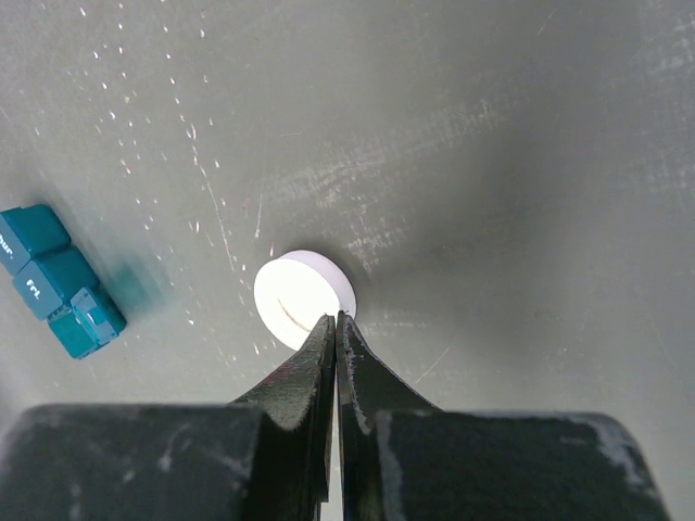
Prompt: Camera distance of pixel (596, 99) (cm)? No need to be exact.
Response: 10 centimetres

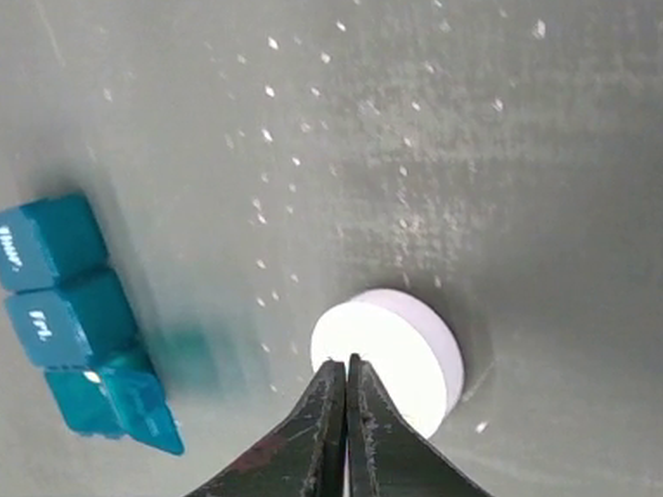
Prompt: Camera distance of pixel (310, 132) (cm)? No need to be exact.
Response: 17 centimetres

